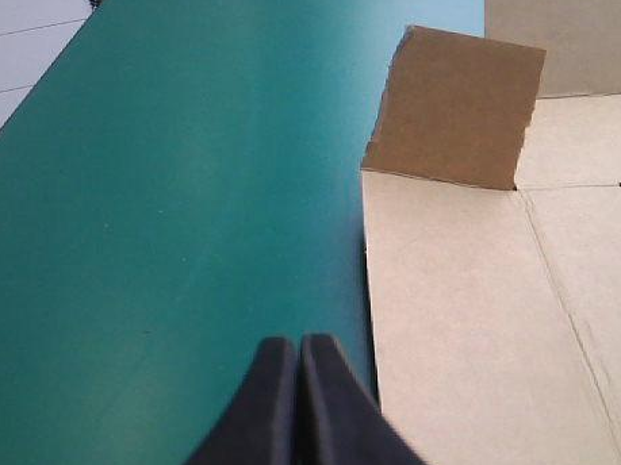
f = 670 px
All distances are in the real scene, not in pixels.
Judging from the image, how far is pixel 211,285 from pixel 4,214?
15.9 centimeters
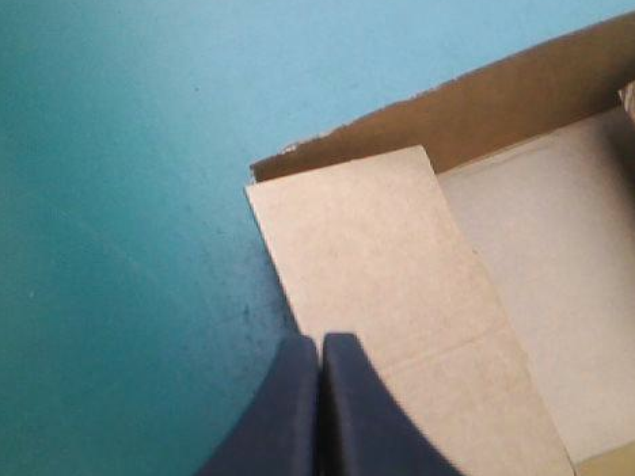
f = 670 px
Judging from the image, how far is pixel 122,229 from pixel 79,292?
4.4 centimeters
